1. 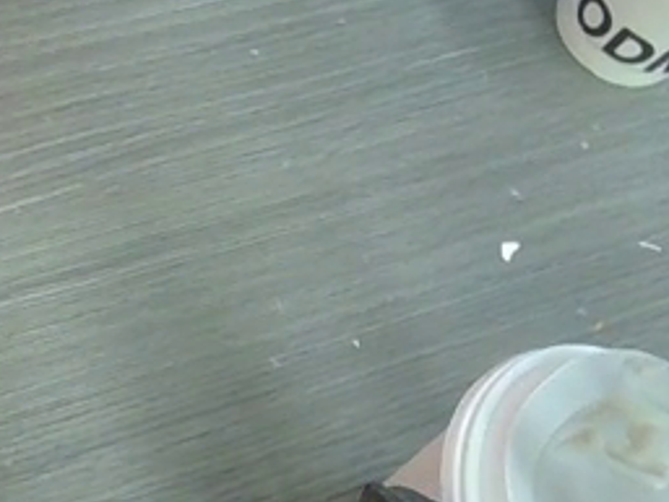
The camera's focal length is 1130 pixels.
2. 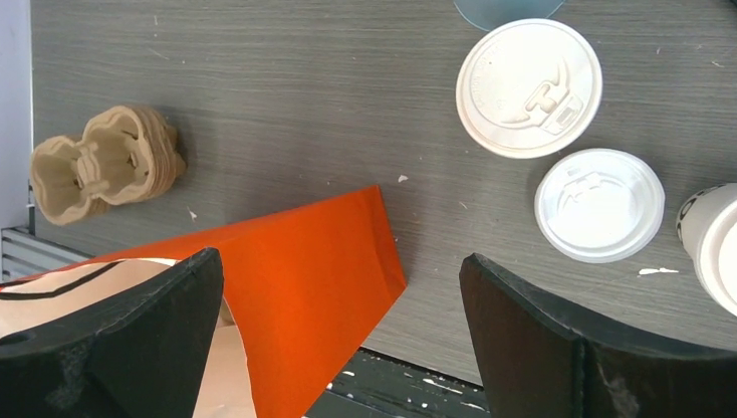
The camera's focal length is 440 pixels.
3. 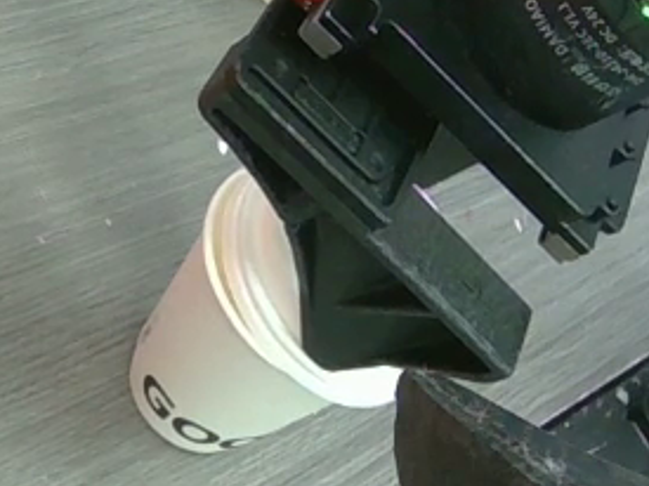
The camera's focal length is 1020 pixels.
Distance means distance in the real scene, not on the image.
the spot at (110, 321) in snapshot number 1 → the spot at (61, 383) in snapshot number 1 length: 3 cm
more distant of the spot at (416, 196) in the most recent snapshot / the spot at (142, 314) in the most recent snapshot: The spot at (142, 314) in the most recent snapshot
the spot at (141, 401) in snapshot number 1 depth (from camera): 40 cm
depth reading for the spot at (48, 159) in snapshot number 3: 44 cm
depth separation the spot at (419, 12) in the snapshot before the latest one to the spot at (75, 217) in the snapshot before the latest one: 11 cm
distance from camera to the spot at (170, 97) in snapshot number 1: 46 cm
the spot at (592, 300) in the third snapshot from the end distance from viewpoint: 49 cm
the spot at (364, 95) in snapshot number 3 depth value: 24 cm
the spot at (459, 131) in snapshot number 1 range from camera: 51 cm
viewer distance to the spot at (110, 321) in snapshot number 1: 41 cm
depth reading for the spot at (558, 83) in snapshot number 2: 27 cm
